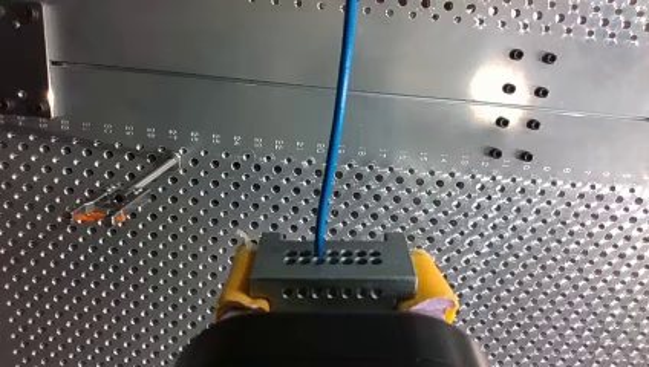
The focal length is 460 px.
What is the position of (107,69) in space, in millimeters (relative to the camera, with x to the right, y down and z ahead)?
(-197, -115, 418)

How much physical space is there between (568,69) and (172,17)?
35.7cm

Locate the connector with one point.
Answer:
(332,265)

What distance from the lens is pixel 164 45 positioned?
0.41 metres

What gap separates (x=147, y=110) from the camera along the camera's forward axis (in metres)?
0.43

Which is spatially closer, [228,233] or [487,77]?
[487,77]

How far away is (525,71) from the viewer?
420mm

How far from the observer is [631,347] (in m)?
0.51

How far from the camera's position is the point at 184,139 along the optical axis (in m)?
0.44

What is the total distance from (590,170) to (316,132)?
0.27 m

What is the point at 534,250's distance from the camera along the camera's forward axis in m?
0.47

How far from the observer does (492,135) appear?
0.44 m

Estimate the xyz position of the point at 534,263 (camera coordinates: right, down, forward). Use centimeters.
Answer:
(21.6, 7.0, 47.9)

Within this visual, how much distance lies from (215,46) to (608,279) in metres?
0.46

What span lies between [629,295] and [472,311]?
16.8cm

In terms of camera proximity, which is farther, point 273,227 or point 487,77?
point 273,227

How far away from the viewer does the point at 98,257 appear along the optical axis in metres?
0.47

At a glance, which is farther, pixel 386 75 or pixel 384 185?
pixel 384 185
